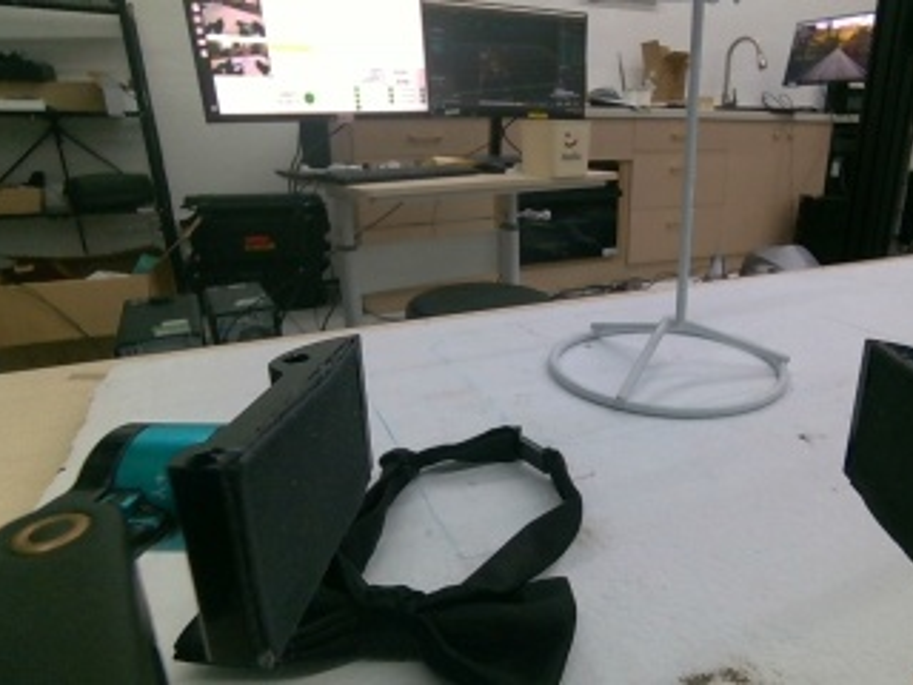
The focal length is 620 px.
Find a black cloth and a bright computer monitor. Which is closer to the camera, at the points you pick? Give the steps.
Black cloth: pixel (486, 629), depth ≈ 15.6 cm
Bright computer monitor: pixel (301, 61), depth ≈ 150.3 cm
Comparison: 15.6 < 150.3
Closer: black cloth
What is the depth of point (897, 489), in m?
0.087
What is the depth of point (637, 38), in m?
3.154
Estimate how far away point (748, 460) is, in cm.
25.8
